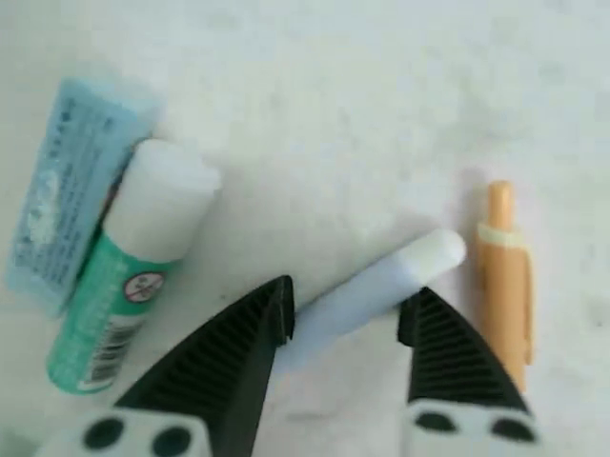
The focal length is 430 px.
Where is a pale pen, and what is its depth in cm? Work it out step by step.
Pixel: (381, 280)
Endpoints: (350, 278), (375, 317)
Size in pixels = sqrt((375 - 350)**2 + (317 - 278)**2) = 46 px
Real size ~ 1.3 cm
Depth = focal length * real size / size in pixels = 430 * 1.3 / 46 = 12.2 cm
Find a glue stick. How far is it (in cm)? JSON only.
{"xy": [134, 258], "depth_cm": 9.6}
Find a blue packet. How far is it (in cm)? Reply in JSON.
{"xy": [67, 190], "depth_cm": 9.1}
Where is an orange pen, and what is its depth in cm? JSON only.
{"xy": [505, 276], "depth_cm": 10.5}
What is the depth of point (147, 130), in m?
0.098
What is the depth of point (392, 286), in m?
0.113
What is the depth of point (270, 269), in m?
0.118
